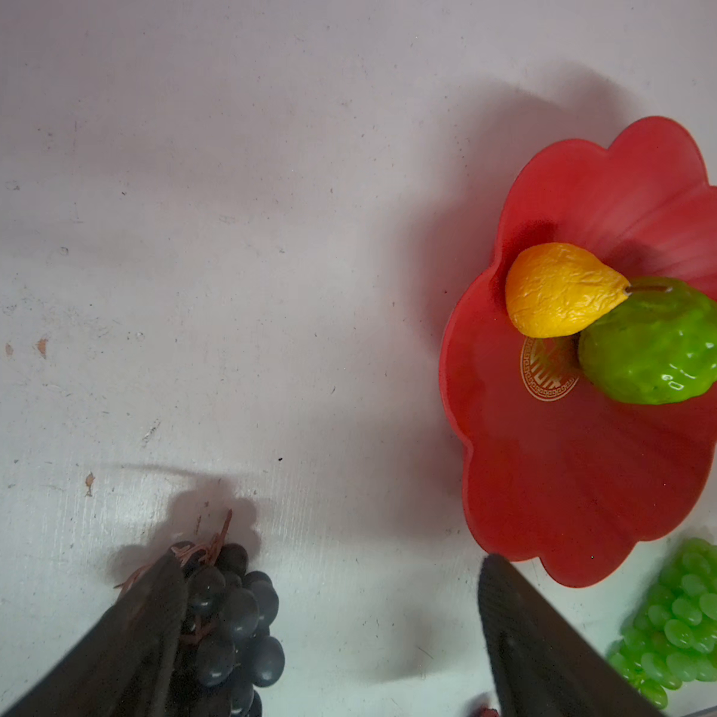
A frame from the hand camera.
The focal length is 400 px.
Prompt: If the camera turned toward the small yellow fruit at (563, 290) and badly overshot, from which edge of the view would the small yellow fruit at (563, 290) leave, left or right?
Response: left

Prompt: Which side edge, left or right, would the bumpy lime-green ball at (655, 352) leave the frame through if it took the longest horizontal path out?
Response: left

Prompt: Which direction, left or right, would you tug the bumpy lime-green ball to get it nearer the middle of the image?
Response: left

